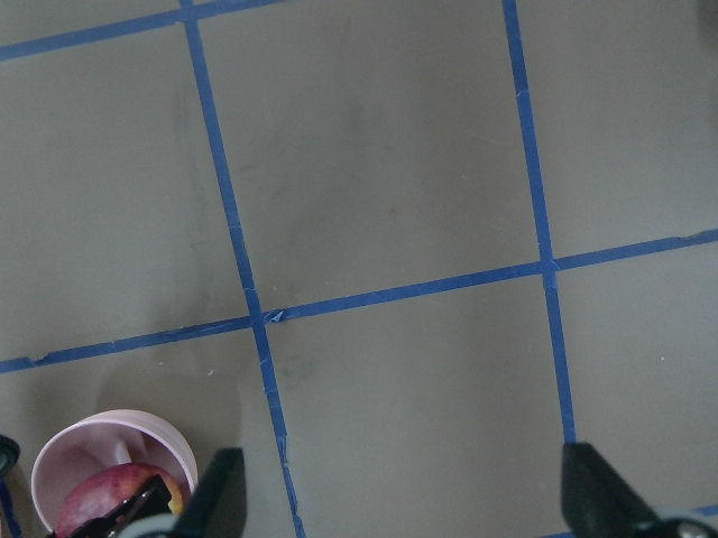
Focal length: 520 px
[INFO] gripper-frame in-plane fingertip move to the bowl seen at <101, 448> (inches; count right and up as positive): (-8.7, -4.4)
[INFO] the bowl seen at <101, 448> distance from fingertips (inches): 13.7
